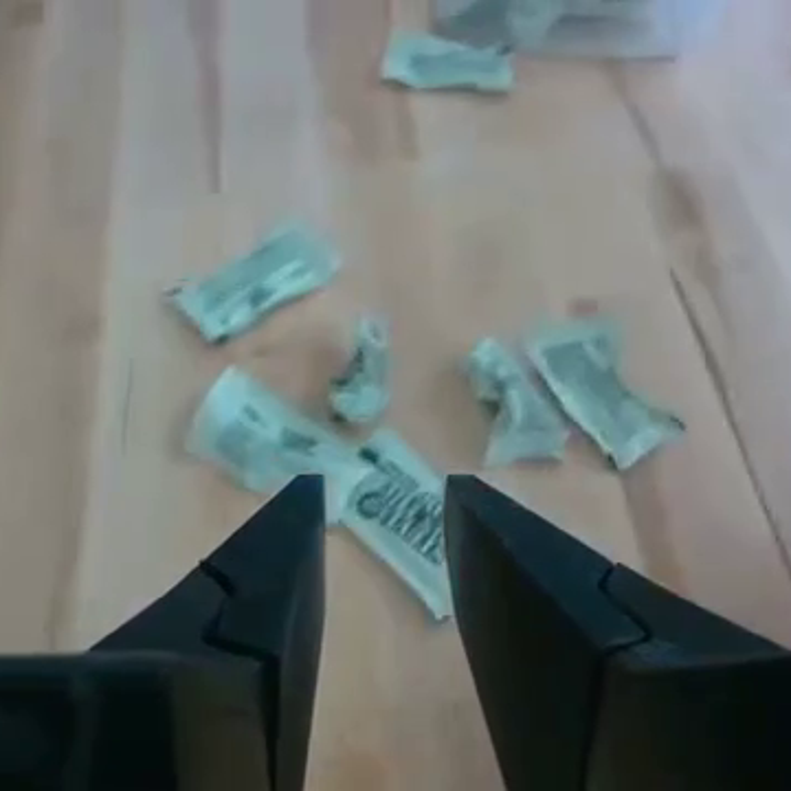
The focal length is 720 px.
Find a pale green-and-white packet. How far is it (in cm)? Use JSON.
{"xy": [572, 350], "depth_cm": 25.4}
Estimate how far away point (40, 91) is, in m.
0.336
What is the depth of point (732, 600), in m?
0.216
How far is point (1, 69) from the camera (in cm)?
34.4
